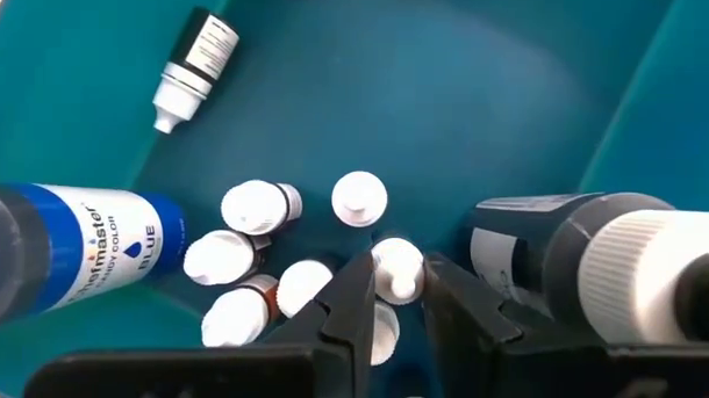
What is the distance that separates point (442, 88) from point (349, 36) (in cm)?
4.4

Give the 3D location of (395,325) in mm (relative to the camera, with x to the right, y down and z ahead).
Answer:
(13, 39, 116)

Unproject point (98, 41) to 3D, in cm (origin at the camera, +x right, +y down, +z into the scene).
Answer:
(-7.9, -4.9, 11.8)

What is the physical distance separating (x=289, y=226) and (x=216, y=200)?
3.4 centimetres

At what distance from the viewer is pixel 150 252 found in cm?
12.7

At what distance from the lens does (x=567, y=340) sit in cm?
5.7

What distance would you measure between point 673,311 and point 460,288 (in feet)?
0.115

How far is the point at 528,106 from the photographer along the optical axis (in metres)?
0.153

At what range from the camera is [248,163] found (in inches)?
6.21

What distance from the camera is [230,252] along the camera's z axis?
0.383 feet

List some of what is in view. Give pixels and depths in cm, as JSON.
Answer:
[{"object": "large blue-labelled bottle", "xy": [81, 234], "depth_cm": 9.8}, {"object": "white cap", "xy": [592, 259], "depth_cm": 6.8}]

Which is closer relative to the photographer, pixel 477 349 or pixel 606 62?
pixel 477 349

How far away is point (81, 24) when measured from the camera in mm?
112

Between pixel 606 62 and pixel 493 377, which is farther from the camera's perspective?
pixel 606 62

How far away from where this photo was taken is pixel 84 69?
0.388 ft

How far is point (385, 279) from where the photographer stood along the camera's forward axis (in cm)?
10.2

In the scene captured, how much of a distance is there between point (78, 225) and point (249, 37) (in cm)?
10.0

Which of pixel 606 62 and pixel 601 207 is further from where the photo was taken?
pixel 606 62
